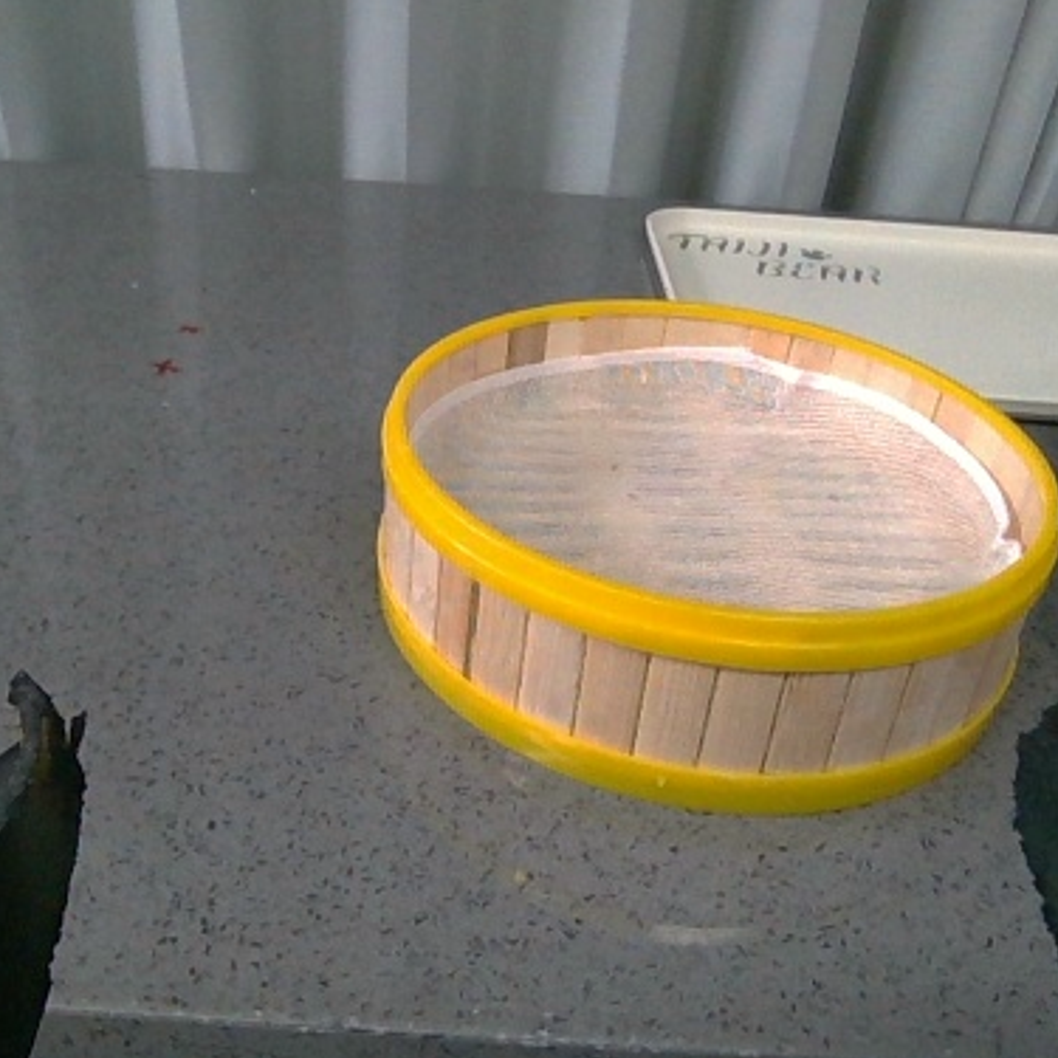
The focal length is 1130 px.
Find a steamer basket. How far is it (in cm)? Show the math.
Position in the image: (672, 698)
Edges: (387, 492), (1023, 620)
Apparent size = sqrt((1023 - 387)^2 + (620 - 492)^2) = 649 px
Actual size: about 18.4 cm
Distance from the camera = focal length * actual size / apparent size = 1130 * 18.4 / 649 = 32.0 cm
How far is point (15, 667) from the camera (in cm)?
35.4
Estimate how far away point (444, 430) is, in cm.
41.4
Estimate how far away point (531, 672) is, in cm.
31.4
